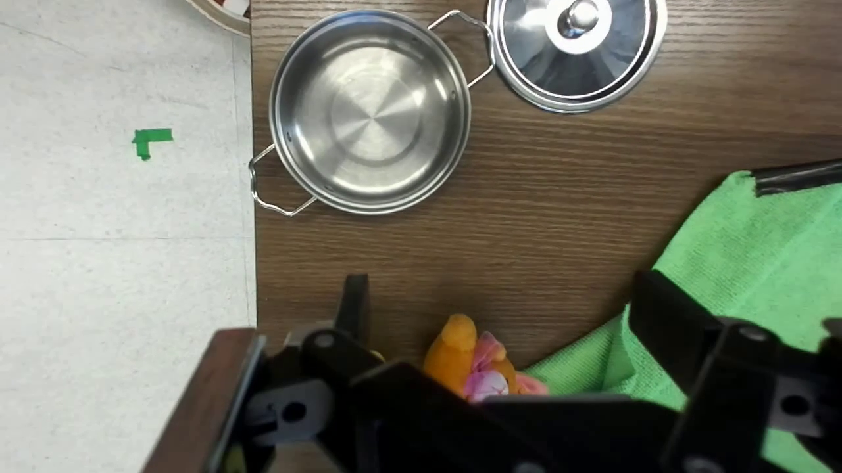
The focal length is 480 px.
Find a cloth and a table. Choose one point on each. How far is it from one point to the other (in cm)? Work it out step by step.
Cloth: at (777, 263), depth ≈ 28.7 cm
Table: at (539, 211), depth ≈ 28.9 cm
Offset in the image plane ≈ 14.4 cm
Depth offset = 28.9 - 28.7 = 0.2 cm
Distance = √(offset in the image plane² + depth offset²) = √(14.4² + 0.2²) = 14.4 cm
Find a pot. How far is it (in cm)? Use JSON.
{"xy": [372, 118], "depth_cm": 27.2}
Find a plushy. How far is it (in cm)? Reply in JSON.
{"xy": [455, 360], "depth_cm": 26.8}
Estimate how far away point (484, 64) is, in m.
0.273
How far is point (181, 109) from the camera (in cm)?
98.2
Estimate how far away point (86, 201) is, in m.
1.010
